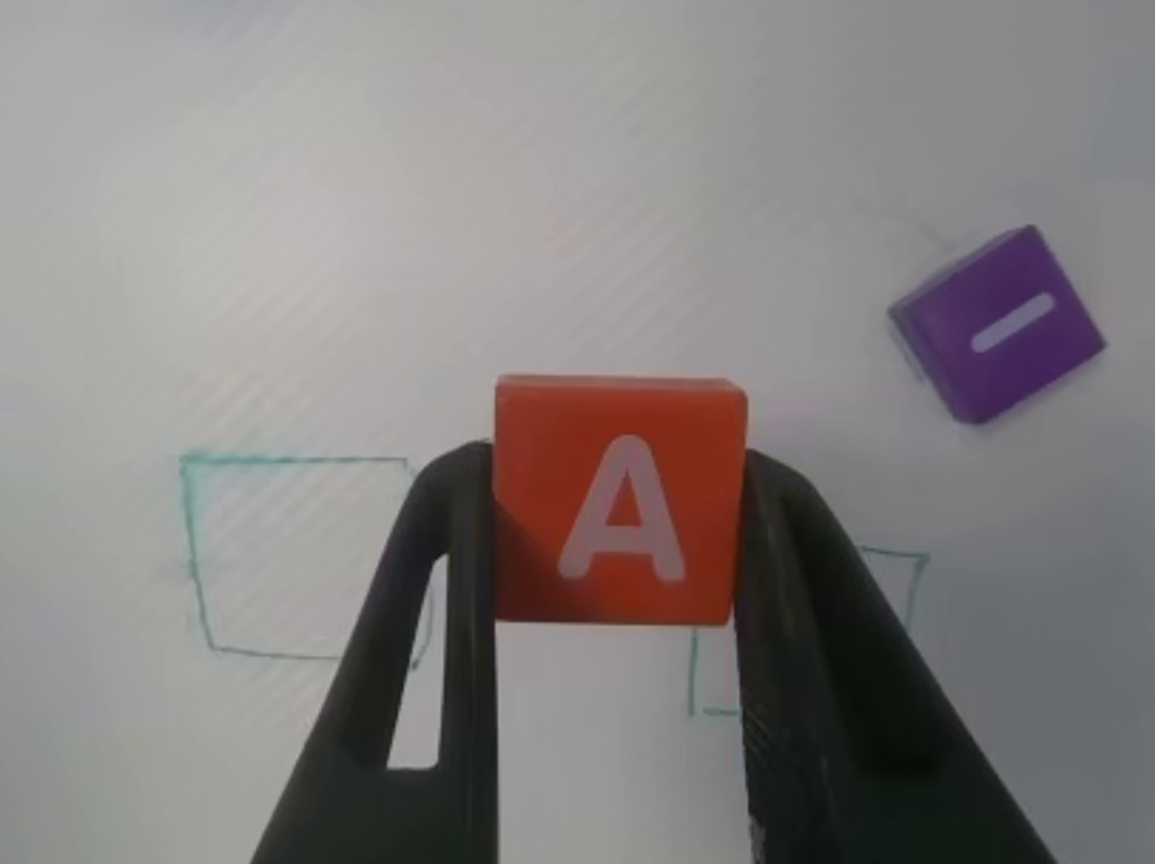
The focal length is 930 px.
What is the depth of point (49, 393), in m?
0.220
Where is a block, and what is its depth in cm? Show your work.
Location: (618, 498)
Endpoints: (495, 498), (740, 503)
Span in pixels = √((740 - 495)² + (503 - 498)²) = 245 px
Actual span ≈ 3.0 cm
Depth = focal length · actual span / span in pixels = 930 · 3.0 / 245 = 11.4 cm
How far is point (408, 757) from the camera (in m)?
0.227
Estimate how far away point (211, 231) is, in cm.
21.0
